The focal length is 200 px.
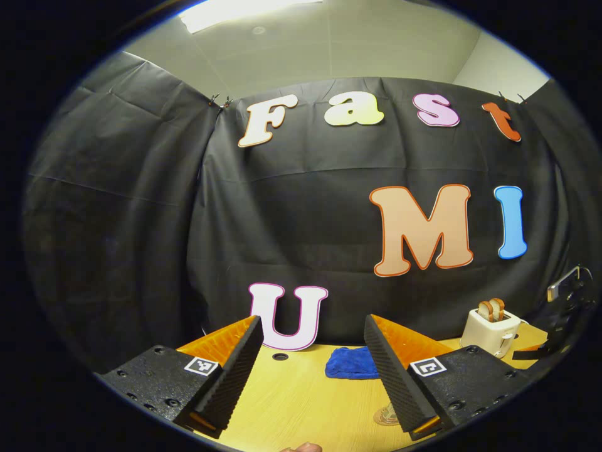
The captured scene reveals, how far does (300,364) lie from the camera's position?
0.490 m

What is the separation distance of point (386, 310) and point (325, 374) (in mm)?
311

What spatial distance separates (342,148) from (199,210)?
622mm

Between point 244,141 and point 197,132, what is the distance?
273mm

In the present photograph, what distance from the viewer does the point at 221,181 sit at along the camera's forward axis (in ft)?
2.539

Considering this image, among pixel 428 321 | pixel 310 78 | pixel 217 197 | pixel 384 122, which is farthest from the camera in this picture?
pixel 310 78

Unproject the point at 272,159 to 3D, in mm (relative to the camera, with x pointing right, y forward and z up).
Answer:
(-117, 755, 298)

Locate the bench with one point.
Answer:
[298, 402]

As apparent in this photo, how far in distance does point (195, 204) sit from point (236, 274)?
14.39 inches

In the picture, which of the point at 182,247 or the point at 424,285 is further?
the point at 182,247

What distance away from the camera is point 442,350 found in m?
0.068

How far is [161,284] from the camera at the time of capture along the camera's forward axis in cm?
61.2

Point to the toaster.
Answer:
[492,331]

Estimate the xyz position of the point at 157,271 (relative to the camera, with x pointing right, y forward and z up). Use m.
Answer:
(-0.554, 0.607, -0.192)

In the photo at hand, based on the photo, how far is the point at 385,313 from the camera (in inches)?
22.46

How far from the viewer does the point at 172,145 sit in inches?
27.06

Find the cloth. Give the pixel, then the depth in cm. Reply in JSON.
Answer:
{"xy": [352, 363], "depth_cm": 43.8}

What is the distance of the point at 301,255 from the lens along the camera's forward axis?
67.3cm

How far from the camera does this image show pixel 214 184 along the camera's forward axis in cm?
76.4

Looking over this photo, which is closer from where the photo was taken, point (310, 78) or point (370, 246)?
point (370, 246)
